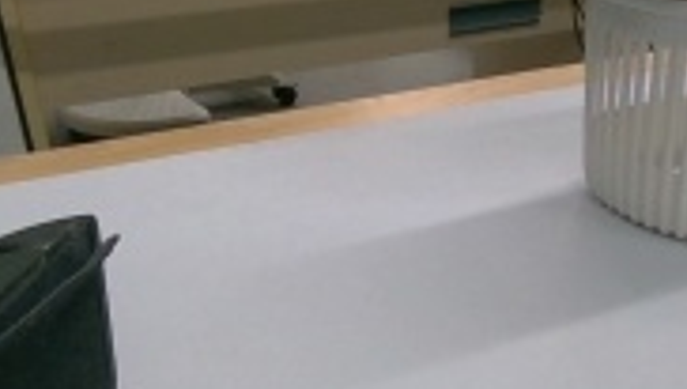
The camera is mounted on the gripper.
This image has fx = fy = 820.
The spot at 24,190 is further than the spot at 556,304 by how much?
Approximately 12.0cm.
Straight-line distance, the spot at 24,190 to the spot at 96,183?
Approximately 3.5cm.
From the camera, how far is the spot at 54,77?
Approximately 143.1cm.
